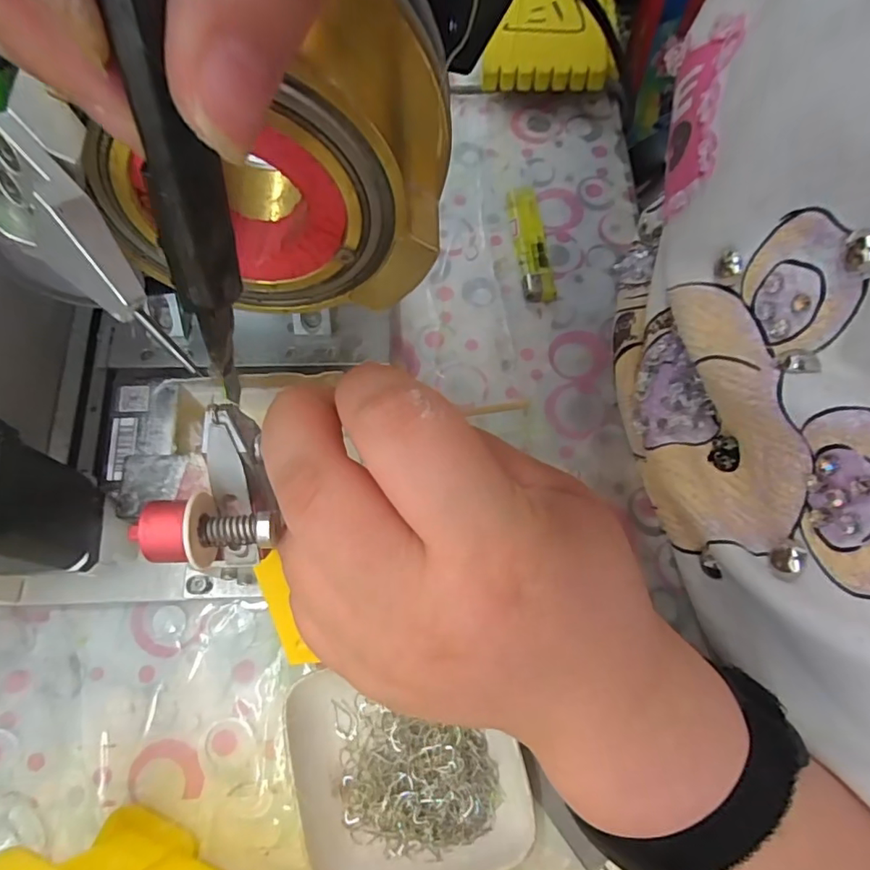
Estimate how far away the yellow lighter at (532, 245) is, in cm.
32.4
